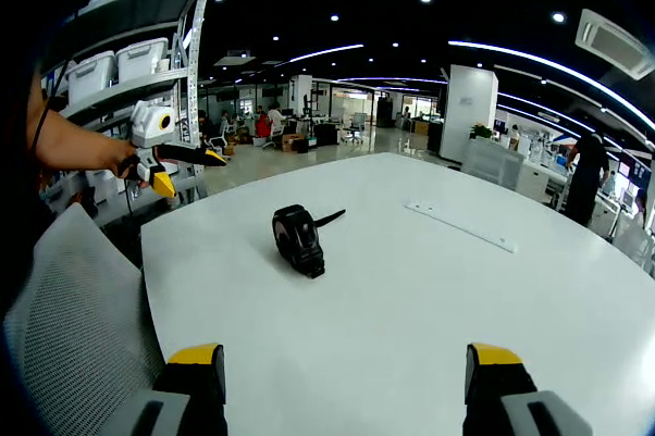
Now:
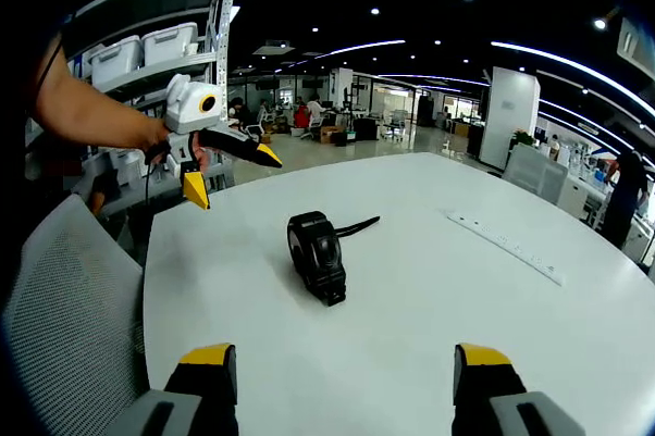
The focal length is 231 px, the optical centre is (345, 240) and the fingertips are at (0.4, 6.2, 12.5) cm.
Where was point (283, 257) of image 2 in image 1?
[268, 246]
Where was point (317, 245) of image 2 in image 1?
[299, 228]
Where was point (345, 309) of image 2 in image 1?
[325, 279]
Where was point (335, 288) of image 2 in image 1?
[316, 263]
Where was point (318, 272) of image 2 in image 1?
[301, 251]
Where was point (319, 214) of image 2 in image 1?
[298, 206]
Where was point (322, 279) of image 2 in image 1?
[305, 256]
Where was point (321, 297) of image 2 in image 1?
[305, 272]
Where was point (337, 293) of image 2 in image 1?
[318, 267]
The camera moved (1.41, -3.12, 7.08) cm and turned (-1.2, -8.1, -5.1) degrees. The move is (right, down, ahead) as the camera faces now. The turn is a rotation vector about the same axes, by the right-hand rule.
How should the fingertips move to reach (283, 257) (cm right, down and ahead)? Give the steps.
Same point in image 1: (268, 246)
Lens distortion: small
With the camera's turn undone = (268, 246) rotated by (1.2, 8.1, 5.1) degrees = (303, 236)
Shift in y = 236 − 257 = -21 px
Pixels from centre = 236 − 240 = -4 px
Depth = (focal length × move down − pixels from centre × move ahead) / shift = (231 × (-3.12) − (-4) × 7.08) / (-21) = (-720.72 − (-28.32)) / (-21) = -692.4 / (-21) = 33.0 cm
Right of the camera ≈ -9.2 cm
Down from the camera ≈ 2.5 cm
Offset = (right, down, depth) − fingertips = (-9.2, 2.5, 33.0) − (0.4, 6.2, 12.5) = (-9.6, -3.7, 20.5) cm
Between the fingers? no
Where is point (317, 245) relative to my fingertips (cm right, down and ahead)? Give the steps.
Same point in image 1: (299, 228)
Lens distortion: small
With the camera's turn undone = (299, 228) rotated by (1.2, 8.1, 5.1) degrees = (334, 221)
Shift in y = 221 − 245 = -24 px
Pixels from centre = 221 − 240 = -19 px
Depth = (focal length × move down − pixels from centre × move ahead) / shift = (231 × (-3.12) − (-19) × 7.08) / (-24) = (-720.72 − (-134.52)) / (-24) = -586.2 / (-24) = 24.4 cm
Right of the camera = (x − centre x) × depth / focal length = (317 − 345) × 24.4 / 231 = -3.0 cm
Down from the camera = (y − centre y) × depth / focal length = (245 − 240) × 24.4 / 231 = 0.5 cm
Offset = (right, down, depth) − fingertips = (-3.0, 0.5, 24.4) − (0.4, 6.2, 12.5) = (-3.4, -5.7, 11.9) cm
Between the fingers? no
